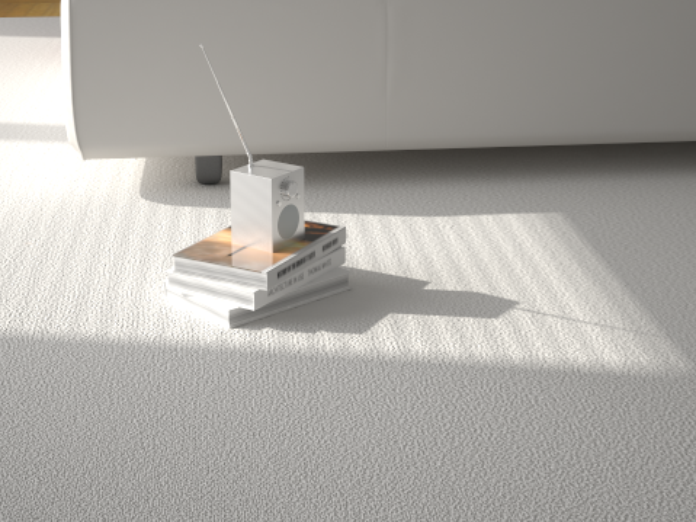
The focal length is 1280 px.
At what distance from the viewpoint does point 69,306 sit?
2240mm

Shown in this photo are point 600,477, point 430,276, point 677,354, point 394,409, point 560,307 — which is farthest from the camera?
point 430,276

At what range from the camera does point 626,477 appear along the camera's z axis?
1.67 meters

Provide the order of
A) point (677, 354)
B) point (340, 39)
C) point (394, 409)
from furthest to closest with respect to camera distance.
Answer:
point (340, 39)
point (677, 354)
point (394, 409)

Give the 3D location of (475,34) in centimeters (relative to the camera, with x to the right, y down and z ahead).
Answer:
(28, -49, 276)

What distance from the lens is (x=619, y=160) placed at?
10.1ft

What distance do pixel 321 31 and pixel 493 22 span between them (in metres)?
0.38

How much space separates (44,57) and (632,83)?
229 cm

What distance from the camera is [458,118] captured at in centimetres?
283

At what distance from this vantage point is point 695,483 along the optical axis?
5.44ft

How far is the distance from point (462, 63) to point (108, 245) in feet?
2.81

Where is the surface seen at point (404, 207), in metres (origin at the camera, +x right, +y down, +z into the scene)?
(0.12, -0.11, 2.75)

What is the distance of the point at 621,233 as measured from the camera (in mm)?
2579

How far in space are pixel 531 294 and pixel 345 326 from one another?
351mm

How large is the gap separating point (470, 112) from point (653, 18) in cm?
46

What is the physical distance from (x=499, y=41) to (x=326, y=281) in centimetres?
81

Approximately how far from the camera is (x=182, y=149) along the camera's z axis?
2.80 m

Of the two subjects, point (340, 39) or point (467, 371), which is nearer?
point (467, 371)

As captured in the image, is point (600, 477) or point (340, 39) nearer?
point (600, 477)

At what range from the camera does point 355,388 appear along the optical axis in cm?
193

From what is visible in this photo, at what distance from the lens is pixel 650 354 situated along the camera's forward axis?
2.03 m

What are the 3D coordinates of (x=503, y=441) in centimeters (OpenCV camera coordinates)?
(21, 24, 177)
